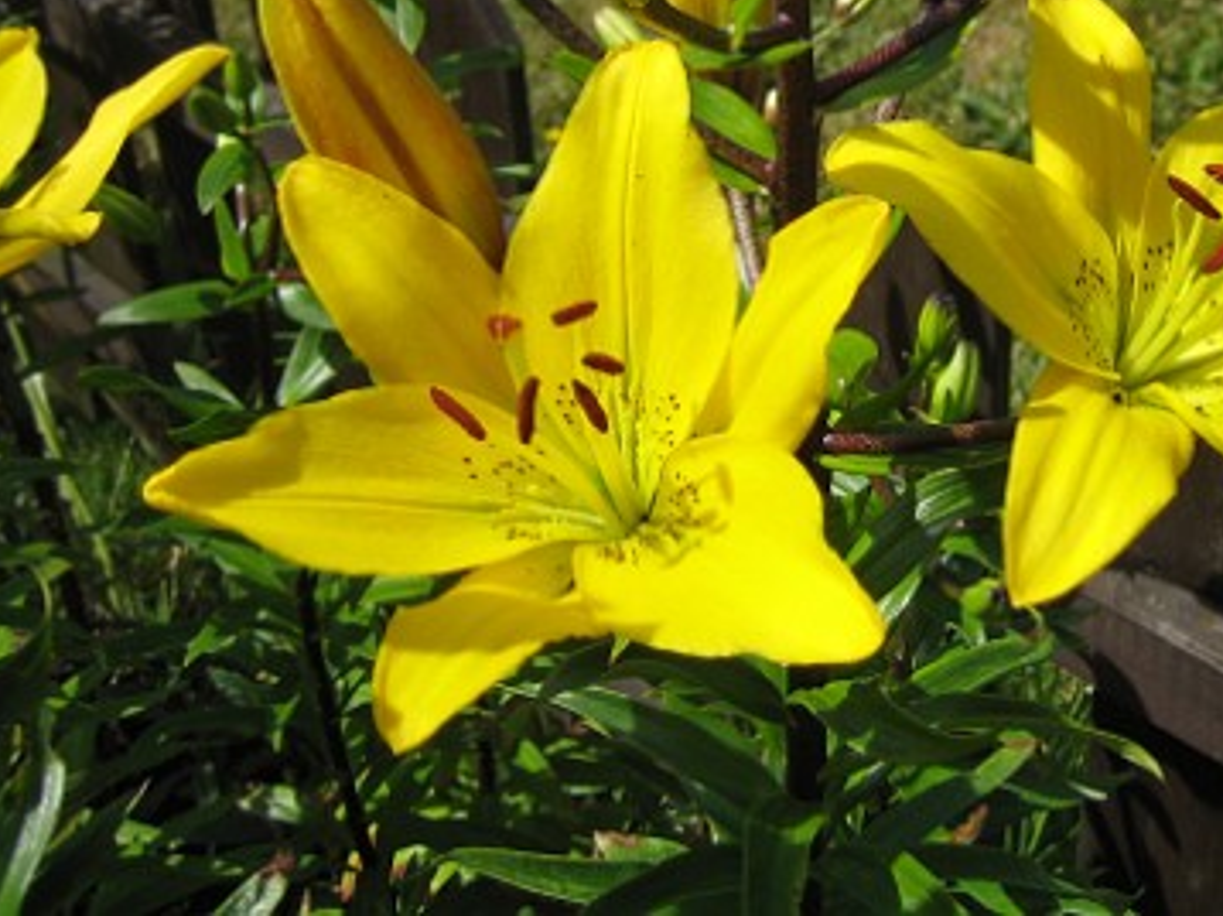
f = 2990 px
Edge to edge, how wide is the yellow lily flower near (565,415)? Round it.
It measures about 6 inches.
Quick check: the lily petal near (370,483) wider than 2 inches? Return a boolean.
False
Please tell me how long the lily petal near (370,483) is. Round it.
Around 3 inches, longest side.
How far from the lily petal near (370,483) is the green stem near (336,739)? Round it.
About 9 inches, straight-line.
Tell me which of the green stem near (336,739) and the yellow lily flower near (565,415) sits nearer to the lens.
The yellow lily flower.
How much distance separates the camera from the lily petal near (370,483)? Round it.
Maybe 25 inches.
